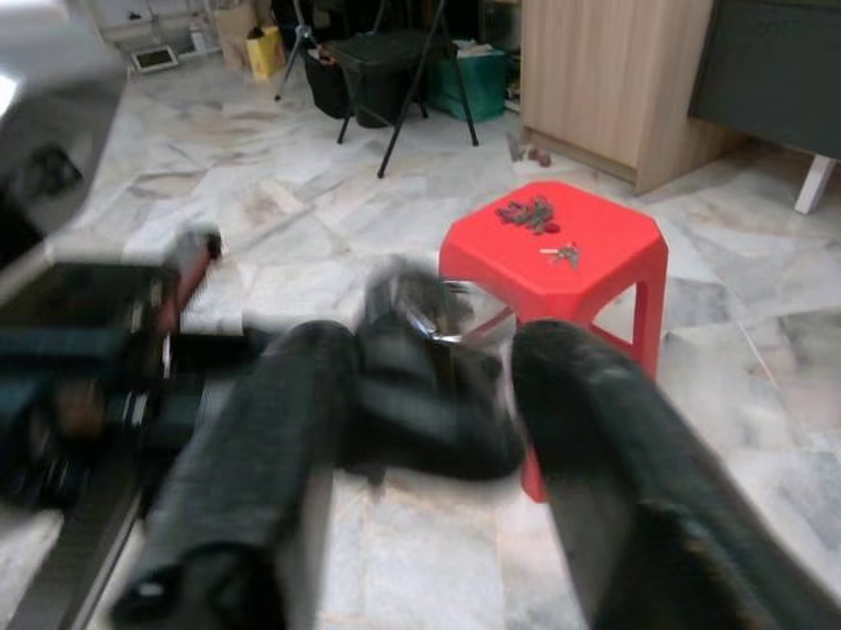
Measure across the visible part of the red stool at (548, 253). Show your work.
Real size ≈ 36.0 cm
Edge pixels: (464, 218), (662, 302)
Apparent size = √((662 − 464)² + (302 − 218)²) = 215 px
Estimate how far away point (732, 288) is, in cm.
132.3
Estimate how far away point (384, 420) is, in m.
0.106
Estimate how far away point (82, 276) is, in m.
0.129
